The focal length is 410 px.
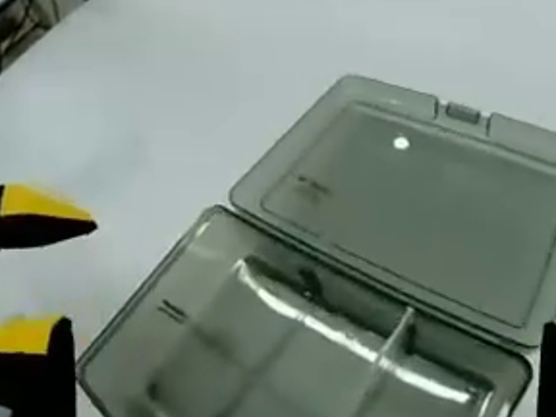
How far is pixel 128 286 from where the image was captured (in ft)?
0.80

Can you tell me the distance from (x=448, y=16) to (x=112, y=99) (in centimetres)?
33.0

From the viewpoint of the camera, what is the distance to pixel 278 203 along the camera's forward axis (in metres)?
0.20

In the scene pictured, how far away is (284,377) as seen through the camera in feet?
0.61

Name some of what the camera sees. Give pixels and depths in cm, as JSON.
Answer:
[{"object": "open plastic box", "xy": [417, 190], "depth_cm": 19.2}]

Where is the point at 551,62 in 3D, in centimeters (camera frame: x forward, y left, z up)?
(23.7, -20.1, 10.1)

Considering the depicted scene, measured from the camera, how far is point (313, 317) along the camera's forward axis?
0.651ft

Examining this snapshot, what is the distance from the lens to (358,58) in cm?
29.9

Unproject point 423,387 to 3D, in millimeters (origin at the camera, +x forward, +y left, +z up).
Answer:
(162, -62, -82)

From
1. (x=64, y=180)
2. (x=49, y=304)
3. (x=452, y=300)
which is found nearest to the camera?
(x=452, y=300)

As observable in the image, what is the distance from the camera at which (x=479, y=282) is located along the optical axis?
0.509 ft

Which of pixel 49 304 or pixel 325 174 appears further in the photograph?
pixel 49 304

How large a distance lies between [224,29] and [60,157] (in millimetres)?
209

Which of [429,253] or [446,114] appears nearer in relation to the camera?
[429,253]

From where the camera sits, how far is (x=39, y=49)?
0.57m

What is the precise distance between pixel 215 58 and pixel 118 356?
0.912 feet

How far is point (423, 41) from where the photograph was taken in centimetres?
29.0

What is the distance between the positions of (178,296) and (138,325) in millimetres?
27
